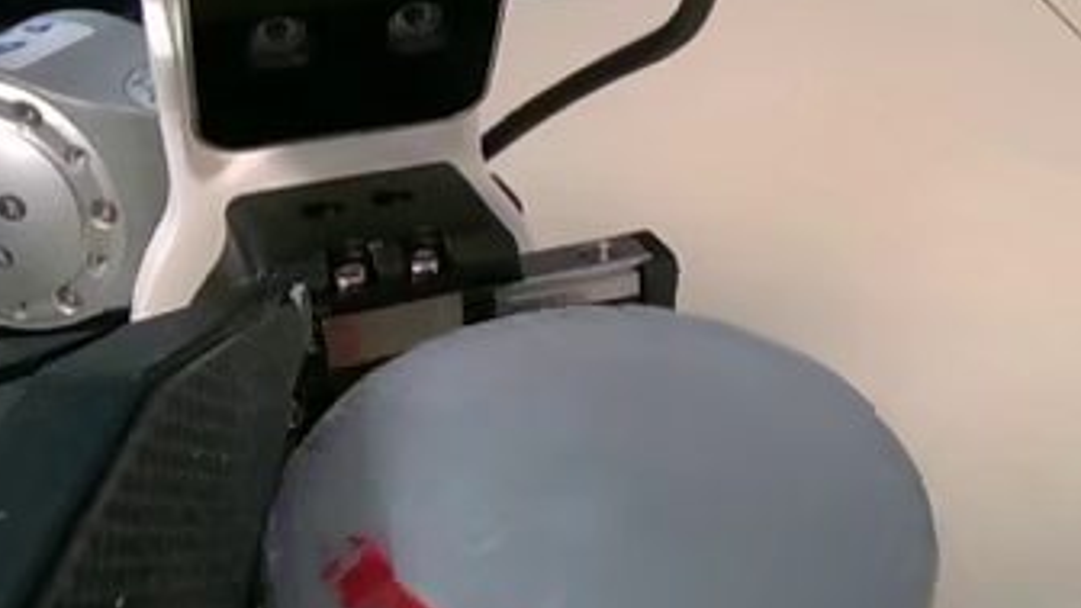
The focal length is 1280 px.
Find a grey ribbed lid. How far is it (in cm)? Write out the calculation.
Pixel: (651, 493)
Edges: (271, 551), (934, 551)
Apparent size = 934 − 271 = 663 px
Physical size ≈ 4.8 cm
Distance = focal length × physical size / apparent size = 1280 × 4.8 / 663 = 9.3 cm
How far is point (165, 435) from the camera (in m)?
0.073
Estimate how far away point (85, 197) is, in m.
0.243
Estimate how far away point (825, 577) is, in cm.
8.8
